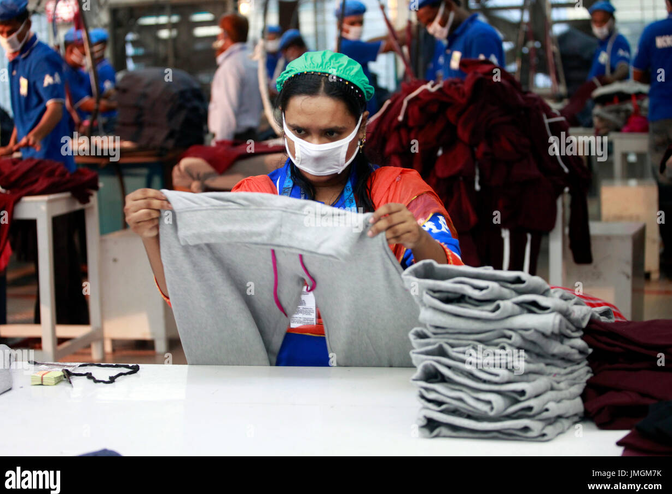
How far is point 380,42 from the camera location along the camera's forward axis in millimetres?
5279

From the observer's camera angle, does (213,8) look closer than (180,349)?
No

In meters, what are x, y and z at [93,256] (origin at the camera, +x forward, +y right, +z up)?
(3.56, -1.22, -0.05)

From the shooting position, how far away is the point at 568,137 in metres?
2.94

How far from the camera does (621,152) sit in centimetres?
570

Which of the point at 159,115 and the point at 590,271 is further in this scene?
the point at 159,115

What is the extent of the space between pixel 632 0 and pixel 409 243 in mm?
9981

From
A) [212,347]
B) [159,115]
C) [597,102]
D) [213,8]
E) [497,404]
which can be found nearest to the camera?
[497,404]

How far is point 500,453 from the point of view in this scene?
3.41ft

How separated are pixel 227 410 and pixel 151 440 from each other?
0.16 metres

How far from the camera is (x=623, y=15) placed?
9913 mm

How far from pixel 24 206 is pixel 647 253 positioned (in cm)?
395

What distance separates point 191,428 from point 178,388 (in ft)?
0.69

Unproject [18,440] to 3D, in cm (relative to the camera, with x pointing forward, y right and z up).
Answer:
(114, -51, -31)

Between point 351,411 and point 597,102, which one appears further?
point 597,102

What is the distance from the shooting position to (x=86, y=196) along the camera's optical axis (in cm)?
346

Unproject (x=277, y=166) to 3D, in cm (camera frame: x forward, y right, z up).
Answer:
(202, -17, 23)

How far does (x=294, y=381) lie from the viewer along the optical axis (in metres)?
1.38

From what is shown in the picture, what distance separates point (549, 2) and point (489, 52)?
5.41 meters

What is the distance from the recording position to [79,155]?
502 centimetres

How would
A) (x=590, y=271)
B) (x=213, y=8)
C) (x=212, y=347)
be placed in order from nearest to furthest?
(x=212, y=347) < (x=590, y=271) < (x=213, y=8)

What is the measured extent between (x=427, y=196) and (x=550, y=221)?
4.52 feet

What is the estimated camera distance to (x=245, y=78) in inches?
197
